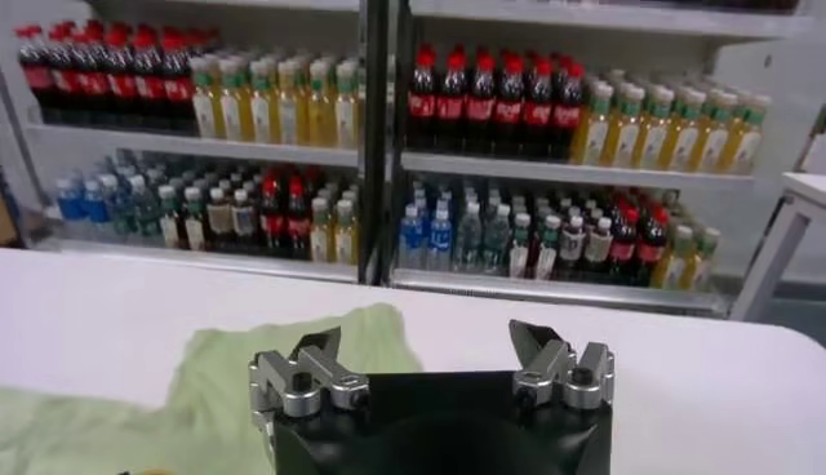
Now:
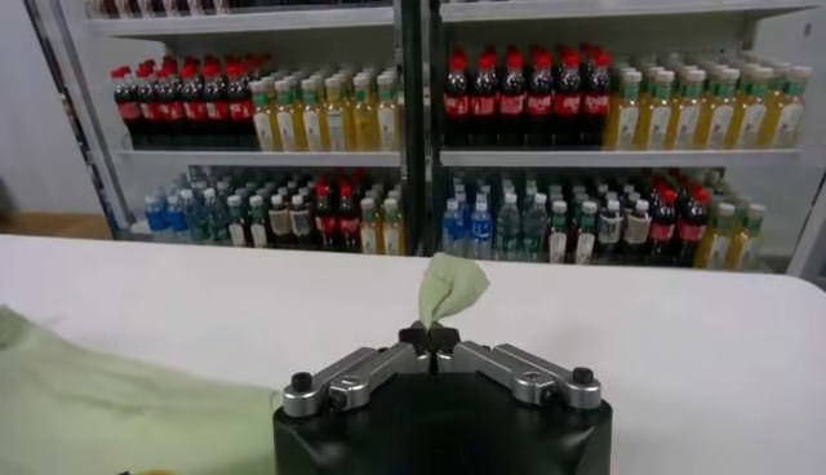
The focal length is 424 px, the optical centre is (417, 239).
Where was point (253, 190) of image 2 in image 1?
[190, 181]
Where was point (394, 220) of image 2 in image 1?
[348, 223]
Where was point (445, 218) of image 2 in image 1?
[403, 225]
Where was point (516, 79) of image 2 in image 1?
[486, 82]
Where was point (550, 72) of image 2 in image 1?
[521, 79]
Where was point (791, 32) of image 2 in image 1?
[754, 62]
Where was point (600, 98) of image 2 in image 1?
[571, 110]
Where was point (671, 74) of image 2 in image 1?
[642, 92]
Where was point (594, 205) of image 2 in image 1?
[557, 220]
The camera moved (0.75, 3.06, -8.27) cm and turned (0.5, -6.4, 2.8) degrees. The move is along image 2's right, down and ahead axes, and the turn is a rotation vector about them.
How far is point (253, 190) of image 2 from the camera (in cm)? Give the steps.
Match in image 1: (190, 181)
Lens distortion: small
With the camera's turn undone = (190, 181) rotated by (-0.5, 6.4, -2.8) degrees = (246, 197)
Parallax in x = 246 - 253 = -7 px, too small to triangulate
Depth ≈ 142.2 cm
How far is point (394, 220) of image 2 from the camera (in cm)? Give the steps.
Match in image 1: (348, 223)
Lens distortion: small
With the camera's turn undone = (348, 223) rotated by (-0.5, 6.4, -2.8) degrees = (395, 229)
Parallax in y = 229 - 220 = 9 px, too small to triangulate
Depth ≈ 128.0 cm
